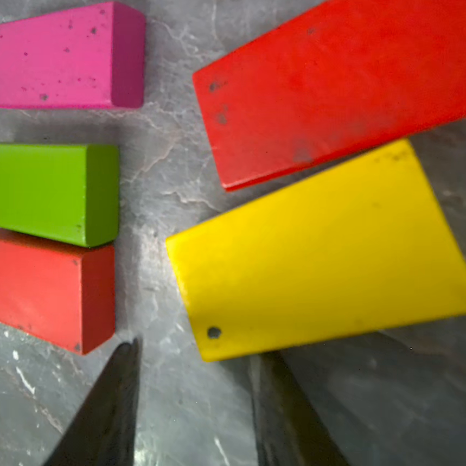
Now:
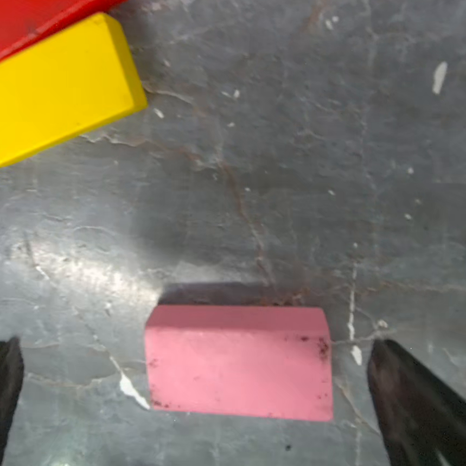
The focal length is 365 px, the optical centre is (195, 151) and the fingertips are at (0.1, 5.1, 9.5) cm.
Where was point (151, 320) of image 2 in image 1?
out of view
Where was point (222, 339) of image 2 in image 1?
out of view
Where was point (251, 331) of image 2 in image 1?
out of view
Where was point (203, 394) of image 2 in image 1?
out of view
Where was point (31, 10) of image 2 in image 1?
[307, 127]
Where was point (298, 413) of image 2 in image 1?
out of view
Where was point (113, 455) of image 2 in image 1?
out of view
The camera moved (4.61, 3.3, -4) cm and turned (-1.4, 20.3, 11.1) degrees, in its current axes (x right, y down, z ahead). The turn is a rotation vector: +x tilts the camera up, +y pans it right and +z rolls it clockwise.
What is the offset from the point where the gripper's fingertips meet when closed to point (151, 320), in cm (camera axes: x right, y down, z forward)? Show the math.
Same point in image 1: out of view, so can't triangulate
Depth by eye ~ 12.5 cm
Right of the camera ~ -1.5 cm
Down from the camera ~ 5.4 cm
From the fingertips = (right, down, depth) - fingertips = (-1.5, 5.4, 12.5) - (0.1, 5.1, 9.5) = (-1.6, 0.3, 3.0) cm
Between the fingers? no
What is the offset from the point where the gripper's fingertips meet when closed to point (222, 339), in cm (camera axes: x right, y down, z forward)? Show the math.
Same point in image 1: out of view, so can't triangulate
Depth by eye ~ 11.8 cm
Right of the camera ~ 0.9 cm
Down from the camera ~ 5.7 cm
From the fingertips = (right, down, depth) - fingertips = (0.9, 5.7, 11.8) - (0.1, 5.1, 9.5) = (0.8, 0.6, 2.3) cm
Between the fingers? no
